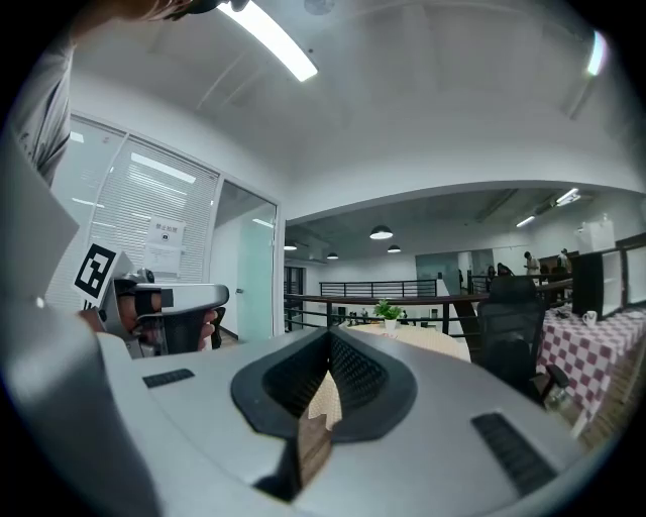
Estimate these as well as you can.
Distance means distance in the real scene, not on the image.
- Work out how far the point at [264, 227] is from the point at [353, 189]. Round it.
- 1.4 meters
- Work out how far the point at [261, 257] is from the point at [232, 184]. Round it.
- 1.1 meters
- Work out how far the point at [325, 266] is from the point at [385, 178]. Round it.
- 6.9 meters
